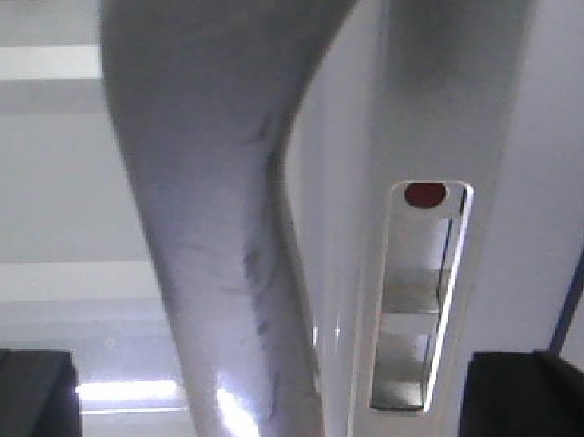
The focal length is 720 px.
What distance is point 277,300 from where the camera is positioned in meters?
0.086

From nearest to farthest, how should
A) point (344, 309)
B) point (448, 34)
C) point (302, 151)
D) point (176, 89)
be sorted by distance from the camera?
point (176, 89), point (448, 34), point (302, 151), point (344, 309)

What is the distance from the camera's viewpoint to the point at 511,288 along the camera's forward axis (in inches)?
7.33

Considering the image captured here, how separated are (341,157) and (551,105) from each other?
0.045 metres

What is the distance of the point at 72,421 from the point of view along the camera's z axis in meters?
0.100

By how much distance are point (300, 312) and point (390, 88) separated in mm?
71

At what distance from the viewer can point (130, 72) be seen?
6.6cm

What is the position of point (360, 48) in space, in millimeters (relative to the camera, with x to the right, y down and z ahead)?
(14, -34, 143)

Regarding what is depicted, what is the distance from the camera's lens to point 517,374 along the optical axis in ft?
0.313

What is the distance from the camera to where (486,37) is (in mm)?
141

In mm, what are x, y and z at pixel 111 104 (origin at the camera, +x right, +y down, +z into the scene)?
(-18, -11, 71)

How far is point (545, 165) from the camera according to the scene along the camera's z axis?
0.529 ft

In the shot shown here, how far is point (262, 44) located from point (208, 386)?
0.051m

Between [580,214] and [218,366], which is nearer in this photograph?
[218,366]

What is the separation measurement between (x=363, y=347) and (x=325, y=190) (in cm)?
5.4

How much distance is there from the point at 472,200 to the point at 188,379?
0.092 m

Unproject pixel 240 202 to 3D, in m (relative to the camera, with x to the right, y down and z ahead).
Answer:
(-0.005, -0.002, 0.076)

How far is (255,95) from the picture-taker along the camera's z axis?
6.7 cm

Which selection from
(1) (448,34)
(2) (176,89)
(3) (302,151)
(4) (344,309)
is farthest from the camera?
(4) (344,309)

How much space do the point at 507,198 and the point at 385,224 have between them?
2.8 cm

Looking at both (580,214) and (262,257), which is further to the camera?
(580,214)

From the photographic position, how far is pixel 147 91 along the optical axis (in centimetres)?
6.8

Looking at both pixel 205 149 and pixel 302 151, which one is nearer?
pixel 205 149
